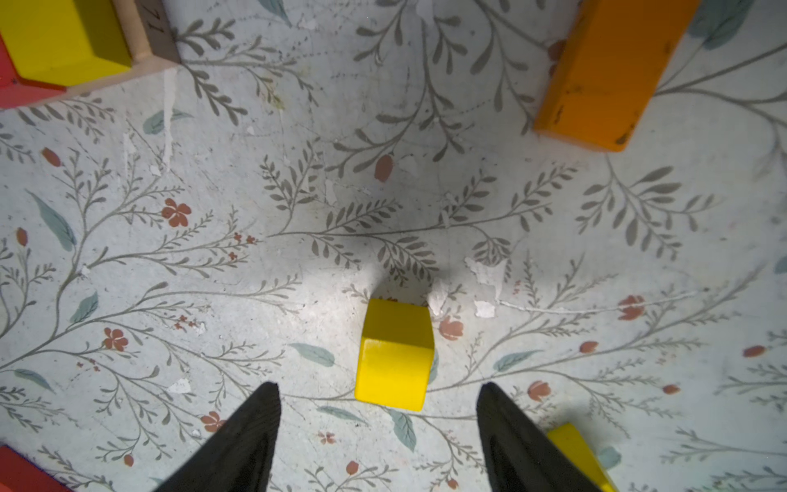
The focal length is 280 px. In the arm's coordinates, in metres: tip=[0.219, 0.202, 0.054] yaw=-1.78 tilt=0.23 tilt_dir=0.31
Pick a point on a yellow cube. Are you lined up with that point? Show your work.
Yellow cube: pixel (394, 354)
Where the gripper would land: (381, 361)
Gap right in the picture ~ 0.005 m
Gap up in the picture ~ 0.003 m
Picture right, in the arm's axes = (cos(yaw), sin(yaw)) = (cos(-1.78), sin(-1.78)) = (-0.208, -0.978)
Picture up, in the arm's axes = (-sin(yaw), cos(yaw)) = (0.978, -0.208)
Move = gap right * picture right + gap up * picture up = 0.005 * (-0.208, -0.978) + 0.003 * (0.978, -0.208) = (0.002, -0.006) m
New position = tip + move = (0.219, 0.202) + (0.002, -0.006) = (0.221, 0.196) m
Distance to move = sqrt(0.002**2 + (-0.006)**2) = 0.006 m
Lined up (within 0.02 m)? 0.006 < 0.02, so yes
